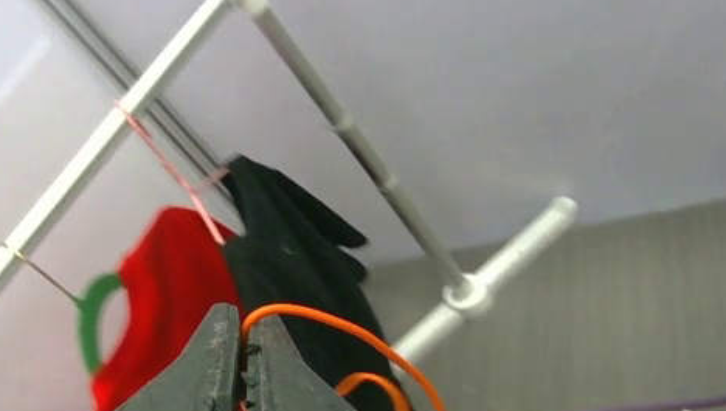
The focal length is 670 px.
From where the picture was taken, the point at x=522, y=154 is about 91.8 centimetres away.
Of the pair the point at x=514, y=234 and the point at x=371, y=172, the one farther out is the point at x=514, y=234.
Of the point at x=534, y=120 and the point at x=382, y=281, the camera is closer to the point at x=534, y=120.
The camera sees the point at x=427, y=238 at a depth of 84.4 centimetres.
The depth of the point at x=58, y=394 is 73.1 centimetres.
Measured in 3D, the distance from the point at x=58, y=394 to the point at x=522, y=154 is 65.4 centimetres.
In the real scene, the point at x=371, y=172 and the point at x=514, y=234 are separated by 32.9 centimetres, point to point.
